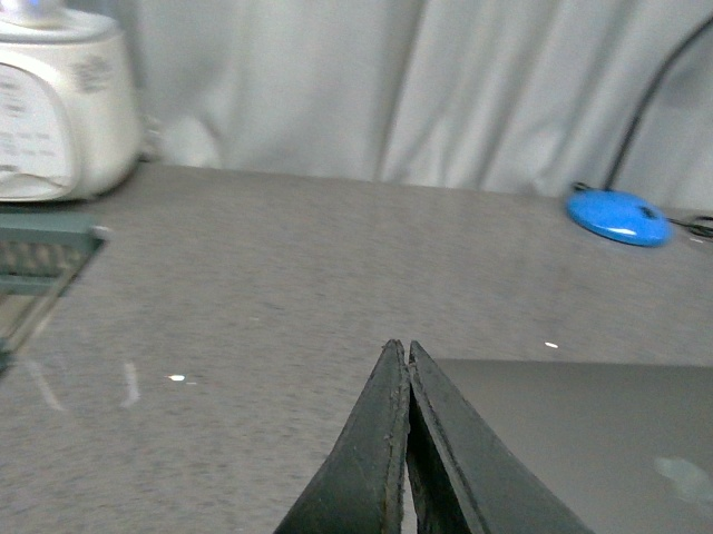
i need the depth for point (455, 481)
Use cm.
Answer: ~6.3 cm
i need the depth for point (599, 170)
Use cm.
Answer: ~68.1 cm
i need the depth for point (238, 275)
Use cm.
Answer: ~42.6 cm
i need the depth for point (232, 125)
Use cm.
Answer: ~60.5 cm
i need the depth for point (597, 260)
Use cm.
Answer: ~54.5 cm
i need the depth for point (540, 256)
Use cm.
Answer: ~53.7 cm
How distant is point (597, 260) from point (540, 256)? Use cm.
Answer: ~7.5 cm
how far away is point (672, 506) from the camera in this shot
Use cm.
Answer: ~27.6 cm
